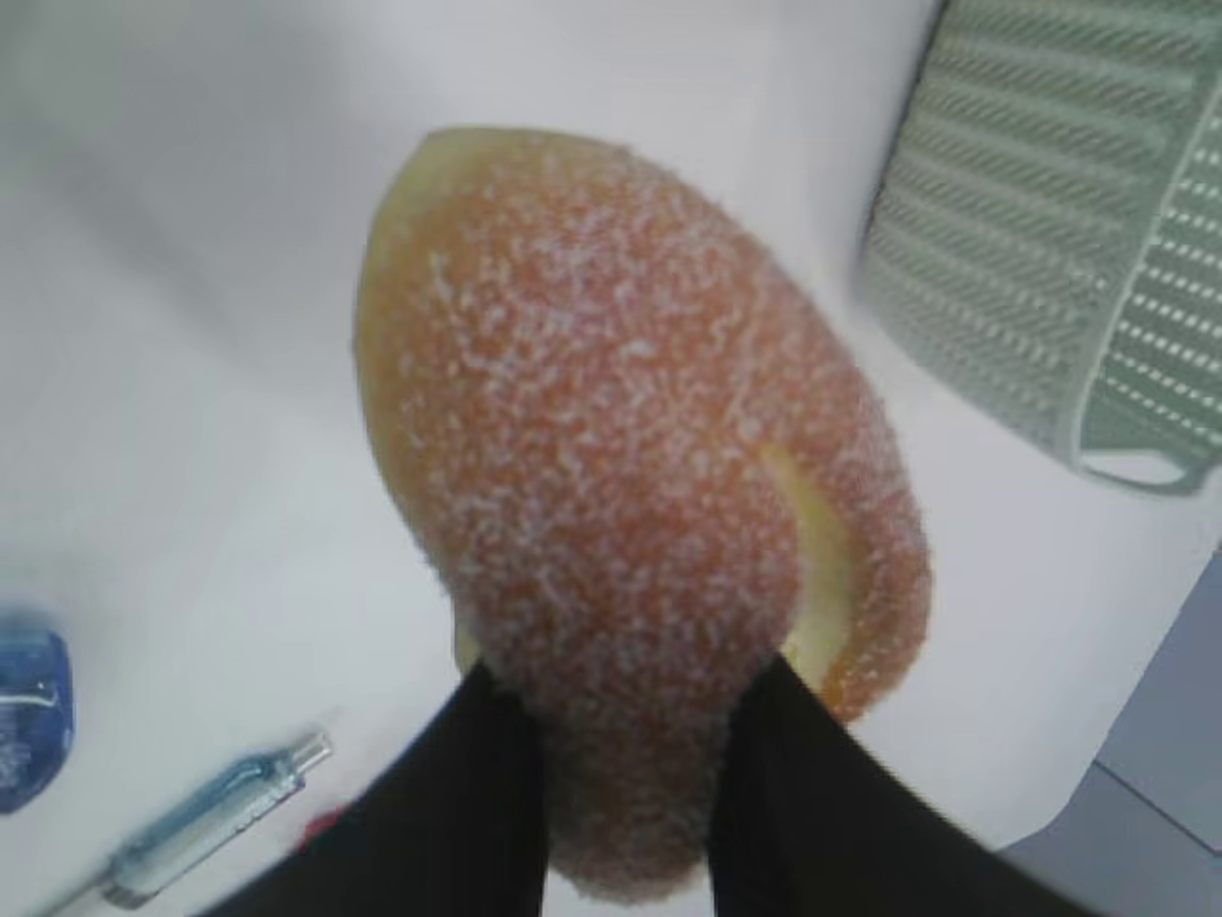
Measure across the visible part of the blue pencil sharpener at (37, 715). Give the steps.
Actual span ~ 3.6 cm
Edges: (37, 625), (37, 793)
Span in the image = 793 - 625 = 168 px
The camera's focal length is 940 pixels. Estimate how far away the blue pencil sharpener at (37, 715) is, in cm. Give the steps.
Depth = focal length * actual span / span in the image = 940 * 3.6 / 168 = 20.1 cm
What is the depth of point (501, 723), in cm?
8.8
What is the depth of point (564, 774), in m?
0.090
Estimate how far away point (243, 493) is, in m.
0.225
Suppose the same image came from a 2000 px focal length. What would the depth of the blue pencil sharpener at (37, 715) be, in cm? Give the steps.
Depth = focal length * actual span / span in the image = 2000 * 3.6 / 168 = 42.9 cm
